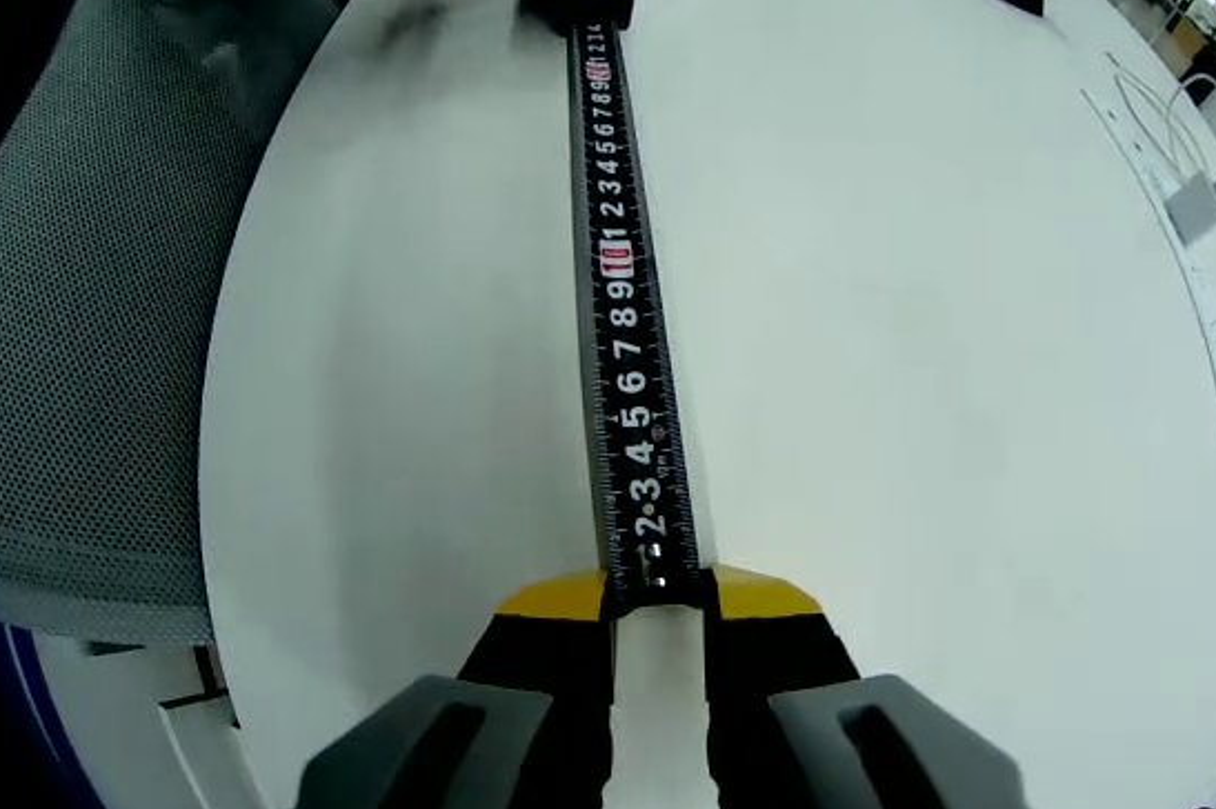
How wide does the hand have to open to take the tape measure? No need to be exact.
2 cm wide.
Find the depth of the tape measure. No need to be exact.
Approximately 13 cm.
